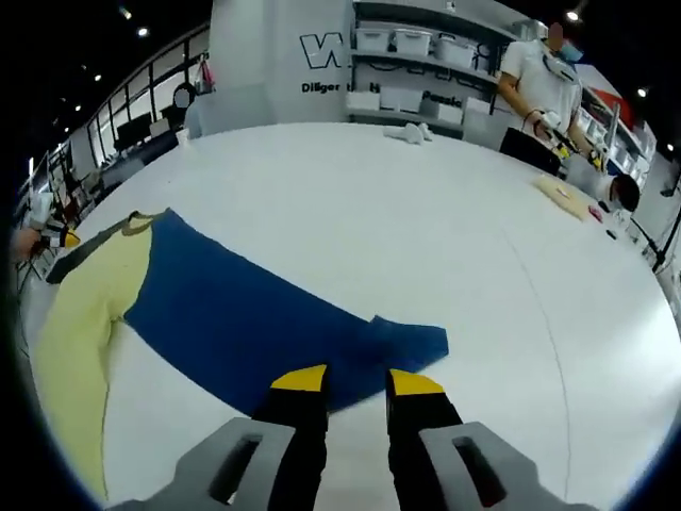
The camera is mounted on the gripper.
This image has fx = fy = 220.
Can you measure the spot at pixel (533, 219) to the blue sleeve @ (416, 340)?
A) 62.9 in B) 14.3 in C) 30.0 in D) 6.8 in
B

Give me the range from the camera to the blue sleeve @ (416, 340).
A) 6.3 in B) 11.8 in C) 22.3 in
A

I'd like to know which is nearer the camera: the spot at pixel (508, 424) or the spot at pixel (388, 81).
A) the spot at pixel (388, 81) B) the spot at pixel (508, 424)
B

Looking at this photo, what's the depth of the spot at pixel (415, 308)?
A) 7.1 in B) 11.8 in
A

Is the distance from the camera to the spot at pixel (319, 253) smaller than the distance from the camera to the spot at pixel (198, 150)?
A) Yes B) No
A

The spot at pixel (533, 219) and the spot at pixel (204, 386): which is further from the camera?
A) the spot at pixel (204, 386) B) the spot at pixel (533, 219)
B

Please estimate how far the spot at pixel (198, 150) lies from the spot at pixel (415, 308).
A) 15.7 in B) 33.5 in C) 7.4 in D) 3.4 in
B

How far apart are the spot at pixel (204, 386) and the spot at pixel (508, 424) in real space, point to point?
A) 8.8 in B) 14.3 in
A

